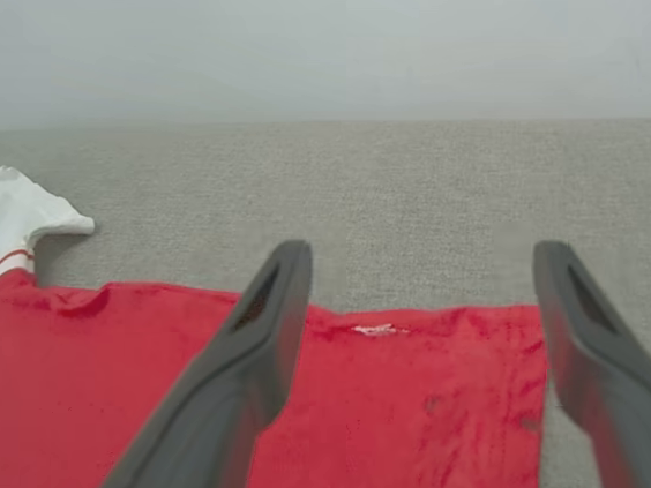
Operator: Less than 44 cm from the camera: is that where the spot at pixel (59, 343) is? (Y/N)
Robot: Y.
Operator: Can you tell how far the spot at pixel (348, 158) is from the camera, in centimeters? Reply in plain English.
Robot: That's 40.2 cm.
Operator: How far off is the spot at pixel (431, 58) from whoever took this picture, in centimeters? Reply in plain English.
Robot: 58.5 cm.
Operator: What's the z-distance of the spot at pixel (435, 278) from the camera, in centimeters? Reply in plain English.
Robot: Roughly 28.4 cm.
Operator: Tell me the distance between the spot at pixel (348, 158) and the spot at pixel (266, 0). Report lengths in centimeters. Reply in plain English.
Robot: It comes to 28.9 cm.
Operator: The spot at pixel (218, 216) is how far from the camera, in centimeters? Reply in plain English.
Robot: It's about 37.2 cm away.
